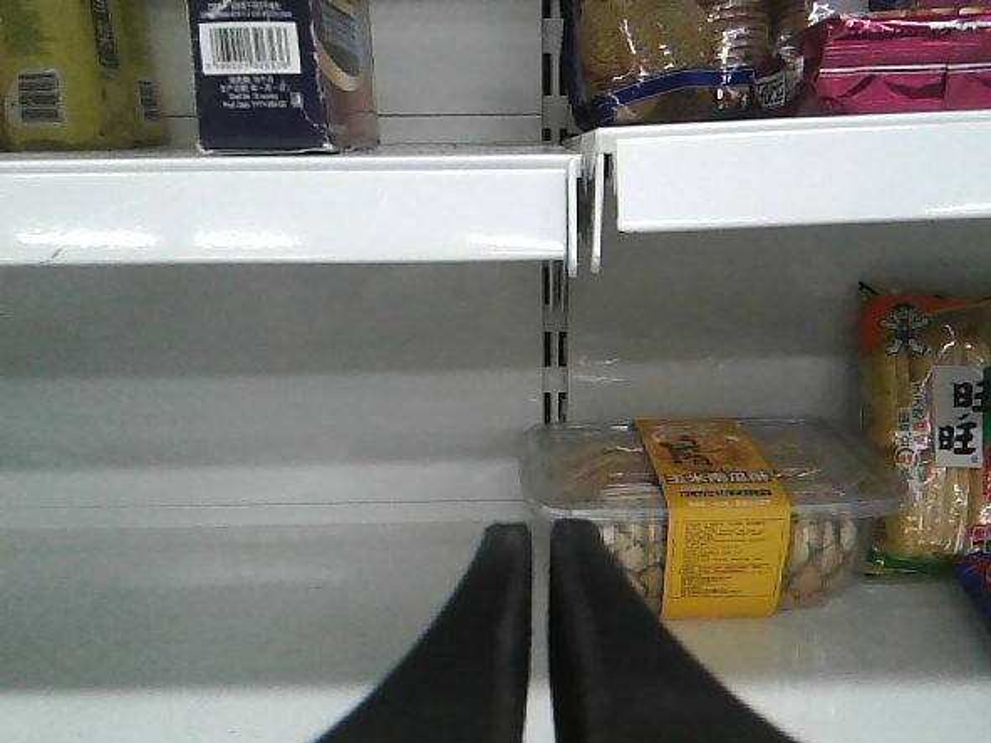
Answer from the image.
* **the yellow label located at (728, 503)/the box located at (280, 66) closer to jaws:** The box.
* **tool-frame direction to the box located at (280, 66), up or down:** Up.
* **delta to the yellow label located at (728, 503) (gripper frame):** Right 0.119 m, then down 0.177 m, then forward 0.332 m.
